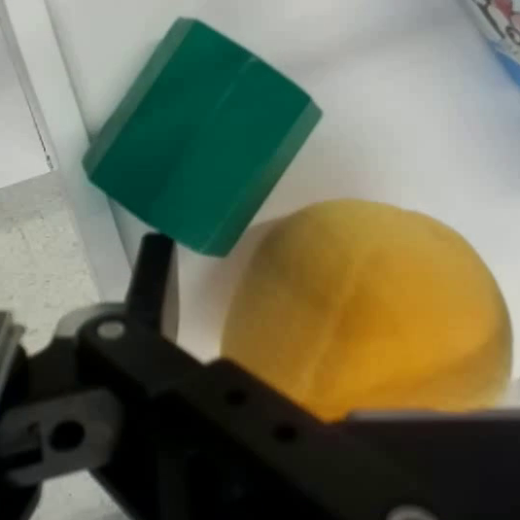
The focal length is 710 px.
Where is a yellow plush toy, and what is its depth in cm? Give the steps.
Pixel: (372, 306)
Edges: (224, 319), (503, 297)
Apparent size = √((503 - 224)² + (319 - 297)²) = 280 px
True size ≈ 6.5 cm
Distance = focal length × true size / apparent size = 710 × 6.5 / 280 = 16.5 cm
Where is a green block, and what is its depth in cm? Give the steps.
Pixel: (203, 135)
Edges: (142, 222), (257, 57)
Apparent size = √((257 - 142)² + (222 - 57)²) = 201 px
True size ≈ 4.2 cm
Distance = focal length × true size / apparent size = 710 × 4.2 / 201 = 14.8 cm
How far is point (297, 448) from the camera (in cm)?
8.3
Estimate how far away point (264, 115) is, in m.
0.149
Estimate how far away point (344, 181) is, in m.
0.198
